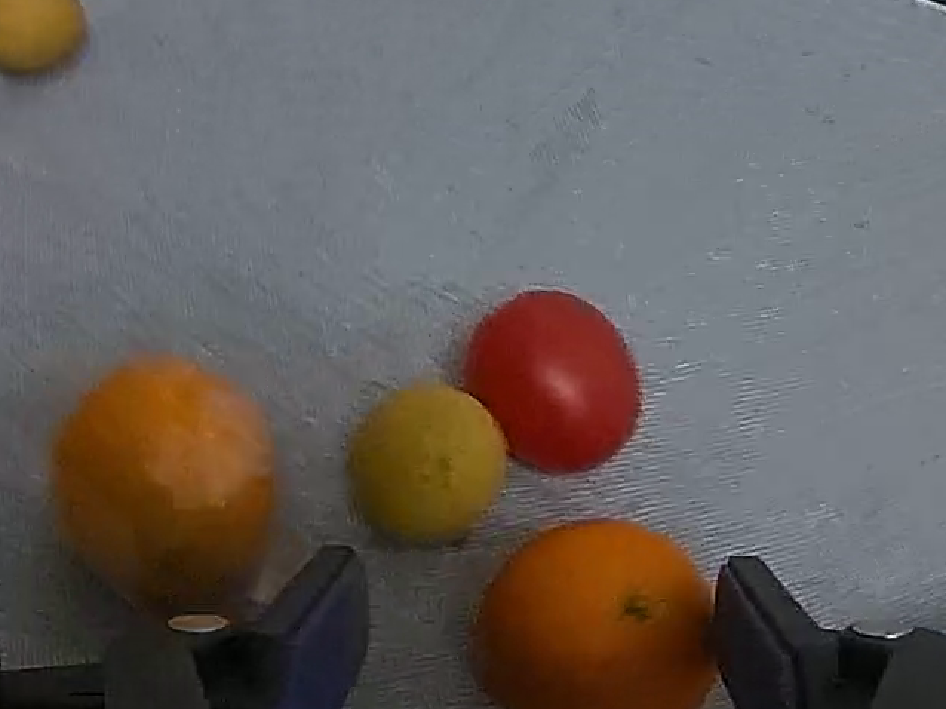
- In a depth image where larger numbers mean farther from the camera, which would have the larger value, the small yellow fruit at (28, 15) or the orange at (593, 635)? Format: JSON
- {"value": "the small yellow fruit"}
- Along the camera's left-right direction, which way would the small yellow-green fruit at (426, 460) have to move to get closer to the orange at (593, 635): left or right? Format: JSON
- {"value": "right"}
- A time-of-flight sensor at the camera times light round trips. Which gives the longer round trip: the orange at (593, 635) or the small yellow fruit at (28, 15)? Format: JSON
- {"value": "the small yellow fruit"}
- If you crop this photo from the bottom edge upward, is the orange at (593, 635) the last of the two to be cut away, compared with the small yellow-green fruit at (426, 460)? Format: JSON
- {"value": "no"}
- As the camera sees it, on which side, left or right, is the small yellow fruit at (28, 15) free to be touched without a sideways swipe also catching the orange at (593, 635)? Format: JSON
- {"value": "left"}
